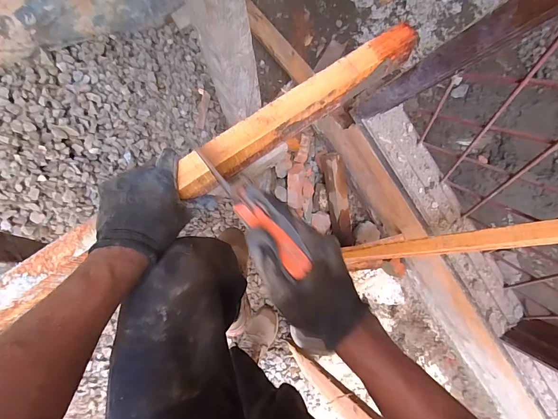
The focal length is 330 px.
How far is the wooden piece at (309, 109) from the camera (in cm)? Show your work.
Edges: (177, 186), (417, 34)
Actual size ≈ 38.4 cm
Size in pixels = √((417 − 177)² + (186 − 34)²) = 284 px
Distance from the camera = focal length × actual size ÷ size in pixels = 330 × 38.4 ÷ 284 = 44.6 cm
